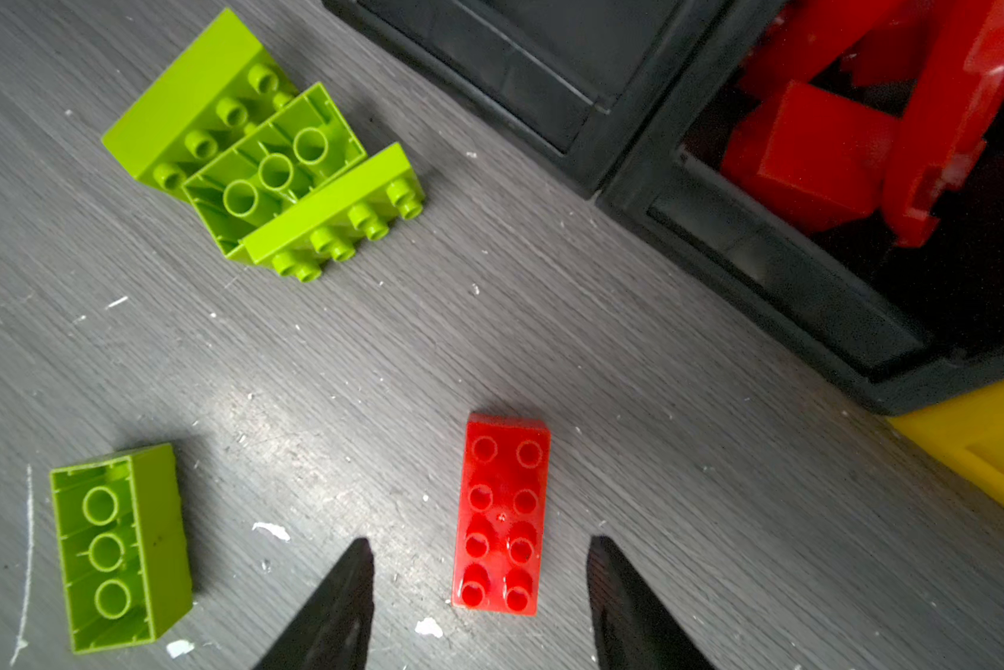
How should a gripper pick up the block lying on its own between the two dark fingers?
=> Grip its two long sides gently
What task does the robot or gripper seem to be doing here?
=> It seems to be picking up toy bricks and sorting them into bins by colour.
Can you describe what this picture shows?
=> A gripper's two dark fingertips point toward a red toy brick on a scuffed grey surface, with green bricks to the left and black bins at the upper right, one holding red pieces.
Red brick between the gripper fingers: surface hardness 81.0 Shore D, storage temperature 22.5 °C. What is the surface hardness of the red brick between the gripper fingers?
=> Its surface hardness is 81.0 Shore D.
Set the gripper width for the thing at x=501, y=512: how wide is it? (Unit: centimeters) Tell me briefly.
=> I'd estimate 3.1 cm.
